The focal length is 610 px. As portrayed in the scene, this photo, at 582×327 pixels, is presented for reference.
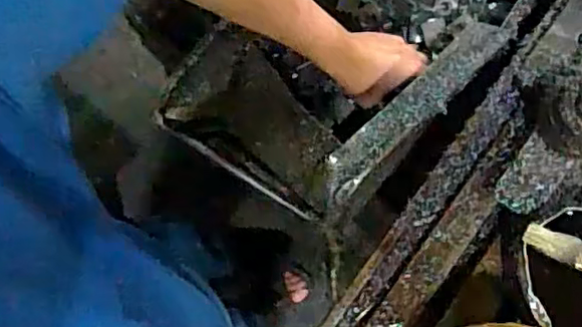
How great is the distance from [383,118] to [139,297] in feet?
0.81

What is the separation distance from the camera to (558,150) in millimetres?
458

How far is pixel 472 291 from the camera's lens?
0.50 metres

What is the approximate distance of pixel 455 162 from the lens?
52.9 centimetres

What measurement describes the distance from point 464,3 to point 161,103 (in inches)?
13.64

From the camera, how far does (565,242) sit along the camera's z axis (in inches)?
17.26

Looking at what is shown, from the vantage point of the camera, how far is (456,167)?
529mm

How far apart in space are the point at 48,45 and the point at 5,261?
0.12 metres

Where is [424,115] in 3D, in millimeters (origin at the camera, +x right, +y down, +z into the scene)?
(118, -42, 513)

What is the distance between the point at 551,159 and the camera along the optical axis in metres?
0.46

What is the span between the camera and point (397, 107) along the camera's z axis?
1.668 feet

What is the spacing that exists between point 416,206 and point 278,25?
19.3 cm

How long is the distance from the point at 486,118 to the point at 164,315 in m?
0.32

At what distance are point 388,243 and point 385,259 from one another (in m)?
0.02

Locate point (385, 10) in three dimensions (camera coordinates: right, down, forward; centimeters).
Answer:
(10.6, -16.7, 64.9)

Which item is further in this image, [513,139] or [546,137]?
[513,139]

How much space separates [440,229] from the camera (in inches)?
19.89

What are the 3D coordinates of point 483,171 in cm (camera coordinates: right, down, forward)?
(16.9, 0.6, 51.2)

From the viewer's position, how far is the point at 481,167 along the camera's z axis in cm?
51.6
